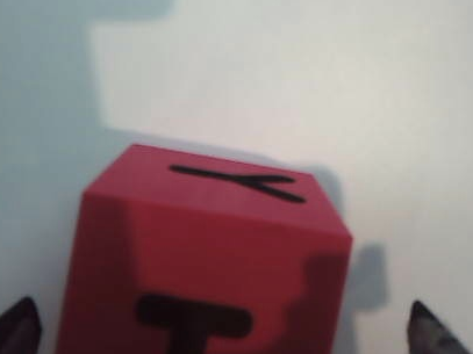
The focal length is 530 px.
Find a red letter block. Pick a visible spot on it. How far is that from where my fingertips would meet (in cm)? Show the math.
Where the fingertips would meet: pixel (220, 320), depth ≈ 9.5 cm
Red letter block: pixel (209, 261), depth ≈ 9.5 cm
Ahead = object depth − fingertip depth = 9.5 − 9.5 = 0.0 cm
Right of the fingertips ≈ -0.2 cm
Down from the fingertips ≈ -1.1 cm
Total distance = √(ahead² + right² + down²) = √(0.0² + (-0.2)² + (-1.1)²) = 1.1 cm
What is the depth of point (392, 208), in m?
0.154
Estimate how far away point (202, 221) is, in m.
0.094
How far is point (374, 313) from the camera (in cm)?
15.6
